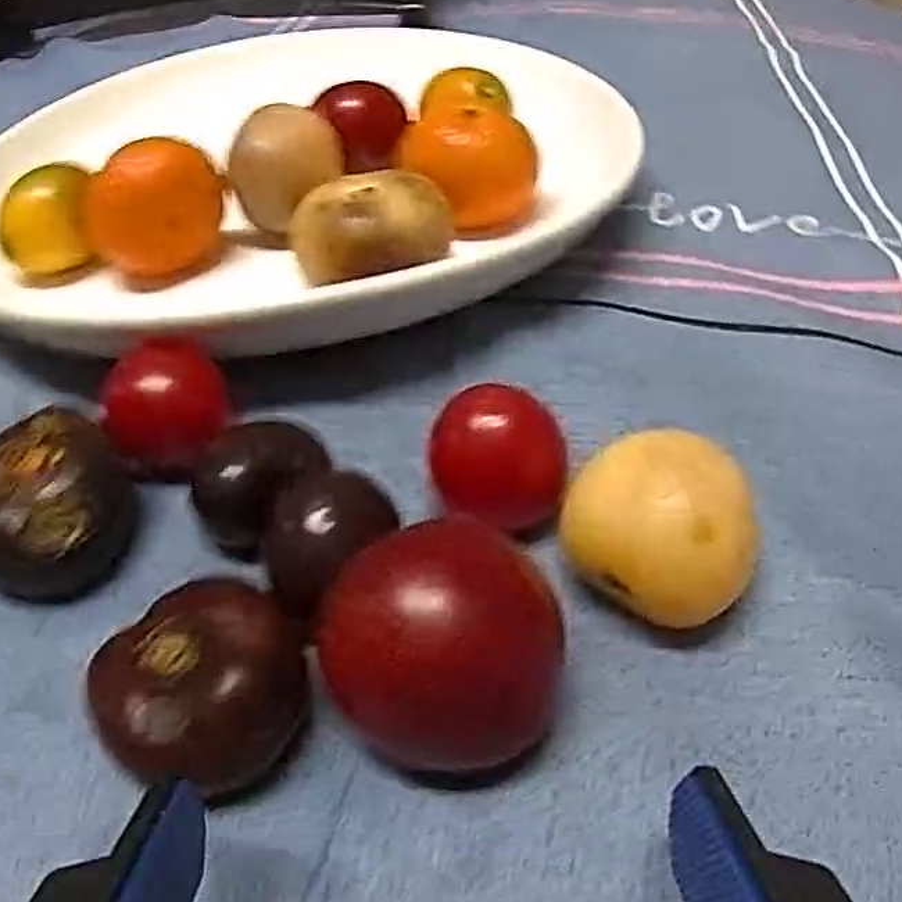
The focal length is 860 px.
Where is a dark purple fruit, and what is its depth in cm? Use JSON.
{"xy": [257, 458], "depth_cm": 17.3}
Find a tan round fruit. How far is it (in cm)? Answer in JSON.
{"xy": [658, 521], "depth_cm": 15.0}
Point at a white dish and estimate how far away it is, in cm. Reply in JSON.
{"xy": [580, 139], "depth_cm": 27.9}
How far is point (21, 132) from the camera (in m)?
0.295
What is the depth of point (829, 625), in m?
0.165
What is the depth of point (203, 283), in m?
0.249
